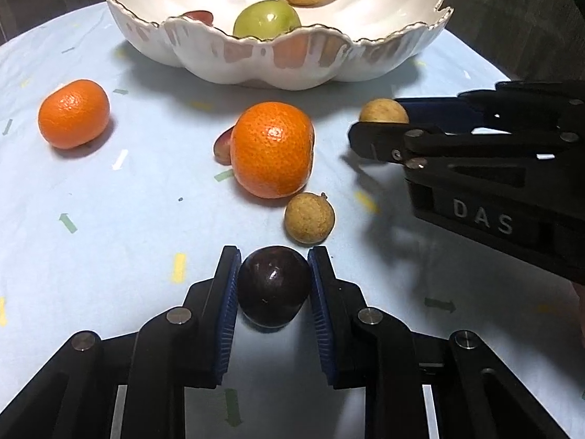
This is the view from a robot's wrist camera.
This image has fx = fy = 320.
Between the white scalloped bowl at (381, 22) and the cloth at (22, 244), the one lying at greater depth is the white scalloped bowl.
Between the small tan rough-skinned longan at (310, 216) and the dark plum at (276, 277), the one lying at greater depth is the small tan rough-skinned longan.
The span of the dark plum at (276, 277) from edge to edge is 1.0 inches.
